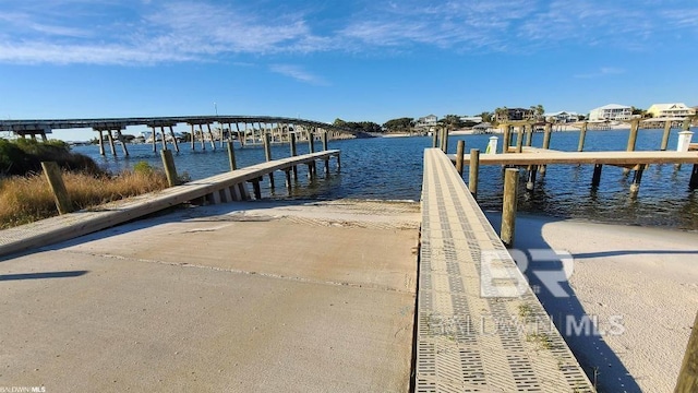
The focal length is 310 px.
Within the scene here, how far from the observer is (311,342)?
9.62ft

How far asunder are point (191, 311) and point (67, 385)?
1.14m

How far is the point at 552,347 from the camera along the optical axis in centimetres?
233

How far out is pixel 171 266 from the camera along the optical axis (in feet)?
15.3

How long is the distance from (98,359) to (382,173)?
862 inches

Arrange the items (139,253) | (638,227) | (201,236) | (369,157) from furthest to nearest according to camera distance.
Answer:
(369,157)
(638,227)
(201,236)
(139,253)

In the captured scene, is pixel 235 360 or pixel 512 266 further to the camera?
pixel 512 266

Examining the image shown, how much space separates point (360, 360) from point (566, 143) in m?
65.4

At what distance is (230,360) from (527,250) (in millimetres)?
5292

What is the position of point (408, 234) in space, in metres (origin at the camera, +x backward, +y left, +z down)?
(-6.16, -1.17, 0.74)

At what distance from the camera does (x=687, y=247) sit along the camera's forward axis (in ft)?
20.2

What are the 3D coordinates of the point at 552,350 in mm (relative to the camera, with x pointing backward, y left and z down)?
(-2297, -1497, 1136)

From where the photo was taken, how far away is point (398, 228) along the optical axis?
21.5 ft

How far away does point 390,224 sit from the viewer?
681 centimetres

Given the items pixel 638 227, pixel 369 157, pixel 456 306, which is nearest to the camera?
pixel 456 306

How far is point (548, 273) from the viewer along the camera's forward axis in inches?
184

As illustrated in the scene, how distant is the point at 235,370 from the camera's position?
259 cm

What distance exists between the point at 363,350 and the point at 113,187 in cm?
970

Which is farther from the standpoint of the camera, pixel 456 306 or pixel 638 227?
pixel 638 227

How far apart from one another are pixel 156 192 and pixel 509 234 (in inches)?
372

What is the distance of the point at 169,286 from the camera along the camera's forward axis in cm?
407

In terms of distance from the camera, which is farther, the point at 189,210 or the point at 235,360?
the point at 189,210

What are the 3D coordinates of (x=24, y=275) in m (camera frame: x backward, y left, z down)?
(-4.41, 4.59, 1.12)
